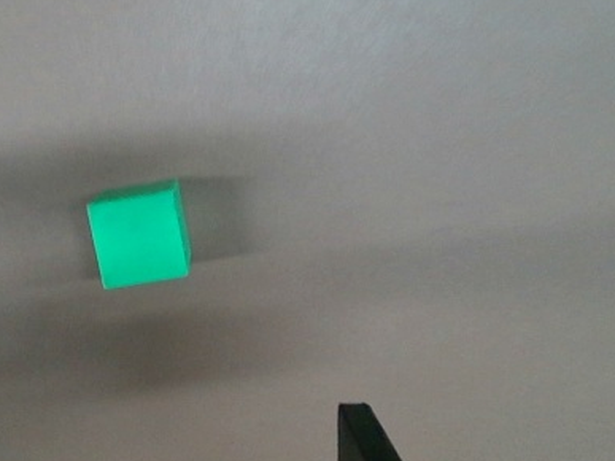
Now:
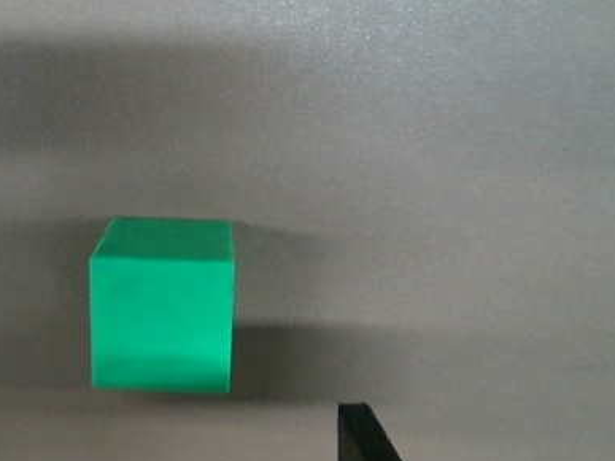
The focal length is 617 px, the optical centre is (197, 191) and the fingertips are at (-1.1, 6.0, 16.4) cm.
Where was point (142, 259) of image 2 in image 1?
[119, 200]
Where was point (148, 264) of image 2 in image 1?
[120, 202]
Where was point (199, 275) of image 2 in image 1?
[154, 202]
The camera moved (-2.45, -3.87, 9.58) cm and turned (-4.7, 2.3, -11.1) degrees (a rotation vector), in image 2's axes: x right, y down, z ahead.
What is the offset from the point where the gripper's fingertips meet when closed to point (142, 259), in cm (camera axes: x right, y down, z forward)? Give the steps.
Same point in image 1: (119, 200)
Lens distortion: small
With the camera's turn undone = (119, 200) rotated by (4.7, -2.3, 11.1) degrees = (98, 132)
Parallax in y = 132 - 259 = -127 px
Pixels from centre = 132 - 191 = -59 px
Depth = (focal length * move down - pixels from centre * move ahead) / parallax = (617 * (-3.87) - (-59) * 9.58) / (-127) = (-2387.79 - (-565.22)) / (-127) = -1822.57 / (-127) = 14.4 cm
Right of the camera = (x - centre x) * depth / focal length = (142 - 197) * 14.4 / 617 = -1.3 cm
Down from the camera = (y - centre y) * depth / focal length = (259 - 191) * 14.4 / 617 = 1.6 cm
Offset = (right, down, depth) - fingertips = (-1.3, 1.6, 14.4) - (-1.1, 6.0, 16.4) = (-0.2, -4.4, -2.0) cm
Between the fingers? no
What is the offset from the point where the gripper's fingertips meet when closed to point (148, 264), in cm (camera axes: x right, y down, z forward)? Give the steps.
Same point in image 1: (120, 202)
Lens distortion: small
With the camera's turn undone = (120, 202) rotated by (4.7, -2.3, 11.1) degrees = (99, 134)
Parallax in y = 134 - 264 = -130 px
Pixels from centre = 134 - 191 = -57 px
Depth = (focal length * move down - pixels from centre * move ahead) / parallax = (617 * (-3.87) - (-57) * 9.58) / (-130) = (-2387.79 - (-546.06)) / (-130) = -1841.73 / (-130) = 14.2 cm
Right of the camera = (x - centre x) * depth / focal length = (148 - 197) * 14.2 / 617 = -1.1 cm
Down from the camera = (y - centre y) * depth / focal length = (264 - 191) * 14.2 / 617 = 1.7 cm
Offset = (right, down, depth) - fingertips = (-1.1, 1.7, 14.2) - (-1.1, 6.0, 16.4) = (0.0, -4.3, -2.2) cm
Between the fingers? no
